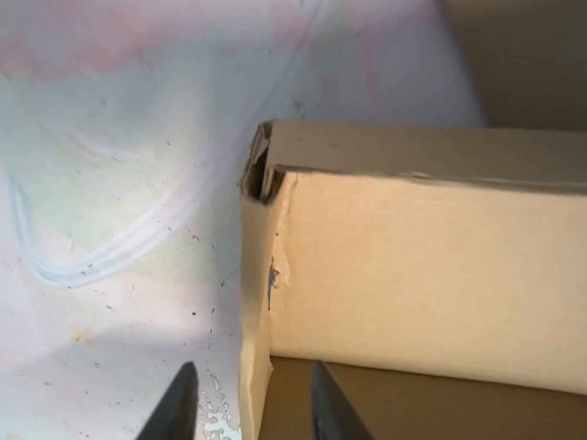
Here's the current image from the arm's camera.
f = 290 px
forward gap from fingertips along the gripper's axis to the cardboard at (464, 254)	6cm
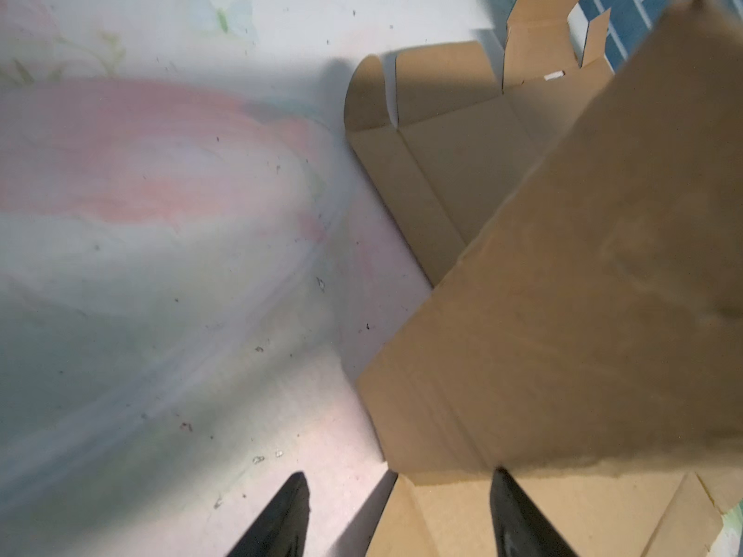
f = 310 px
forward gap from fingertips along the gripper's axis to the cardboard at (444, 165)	21cm
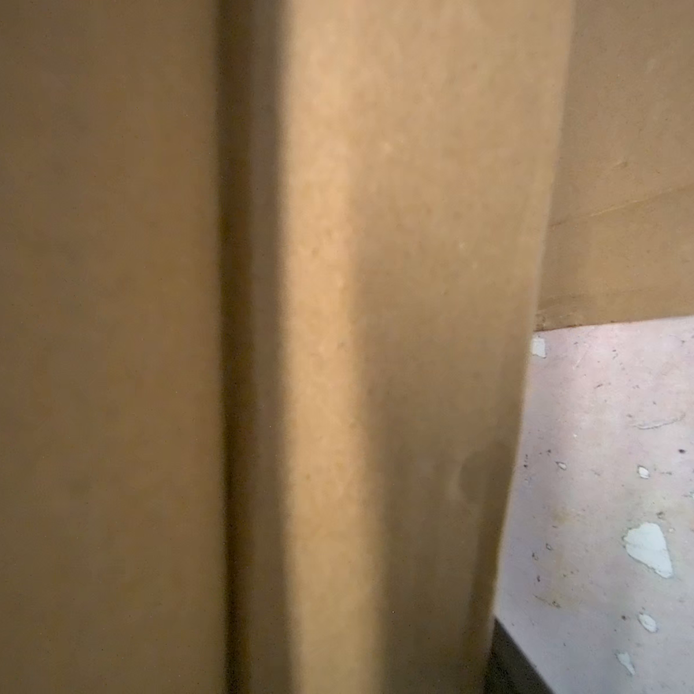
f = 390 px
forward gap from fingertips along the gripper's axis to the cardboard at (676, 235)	10cm
